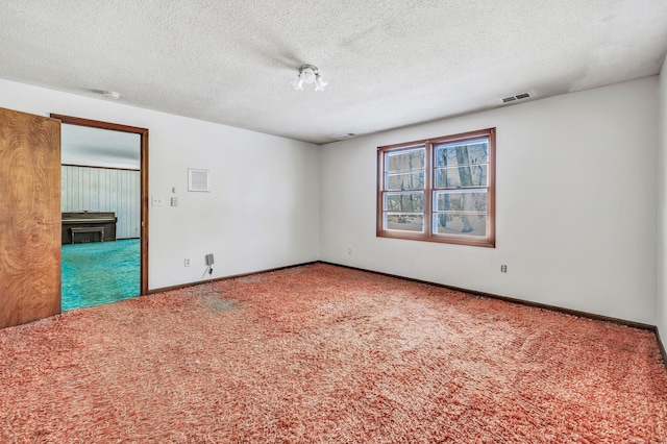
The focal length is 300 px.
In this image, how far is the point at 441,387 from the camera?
6.25 ft

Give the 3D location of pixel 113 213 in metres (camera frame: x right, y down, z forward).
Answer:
(-7.32, -0.29, 9.80)

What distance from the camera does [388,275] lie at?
5.02m

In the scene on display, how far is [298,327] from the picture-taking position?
2.87 meters

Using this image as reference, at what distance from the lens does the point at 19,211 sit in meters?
2.89

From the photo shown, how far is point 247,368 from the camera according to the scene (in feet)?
6.98

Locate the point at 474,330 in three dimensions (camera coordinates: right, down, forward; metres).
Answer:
(1.34, 1.04, 2.81)

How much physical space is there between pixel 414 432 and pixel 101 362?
2.25 m

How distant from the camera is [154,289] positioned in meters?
3.99

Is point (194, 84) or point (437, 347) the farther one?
point (194, 84)

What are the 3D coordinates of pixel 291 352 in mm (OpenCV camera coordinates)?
(-338, 1047, 2361)

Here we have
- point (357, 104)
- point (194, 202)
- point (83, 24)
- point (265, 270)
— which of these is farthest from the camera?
point (265, 270)

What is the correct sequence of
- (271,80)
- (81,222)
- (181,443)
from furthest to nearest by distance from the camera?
1. (81,222)
2. (271,80)
3. (181,443)

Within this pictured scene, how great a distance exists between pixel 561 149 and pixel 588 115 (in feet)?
1.31

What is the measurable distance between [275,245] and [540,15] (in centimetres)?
467

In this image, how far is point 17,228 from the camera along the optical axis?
288 centimetres

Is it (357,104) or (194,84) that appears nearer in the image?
(194,84)

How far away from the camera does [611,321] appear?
302cm

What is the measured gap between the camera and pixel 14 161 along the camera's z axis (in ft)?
9.36

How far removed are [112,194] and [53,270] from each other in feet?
28.0

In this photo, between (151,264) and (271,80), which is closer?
(271,80)

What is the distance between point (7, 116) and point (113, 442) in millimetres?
3218

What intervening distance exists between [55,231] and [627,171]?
233 inches
